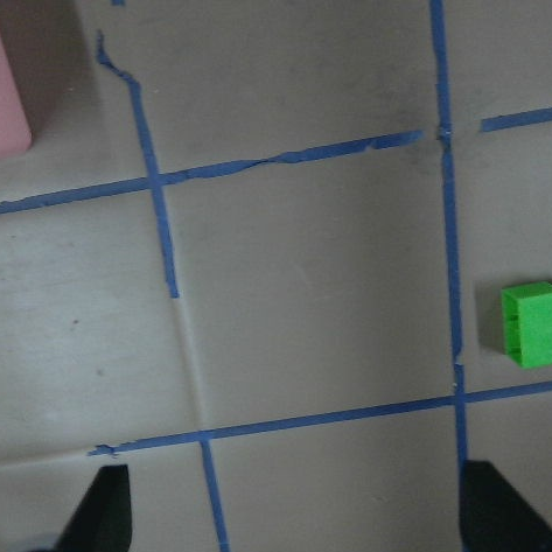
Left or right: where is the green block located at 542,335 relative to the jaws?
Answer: Right
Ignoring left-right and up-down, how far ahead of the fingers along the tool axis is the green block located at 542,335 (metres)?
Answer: 0.286 metres
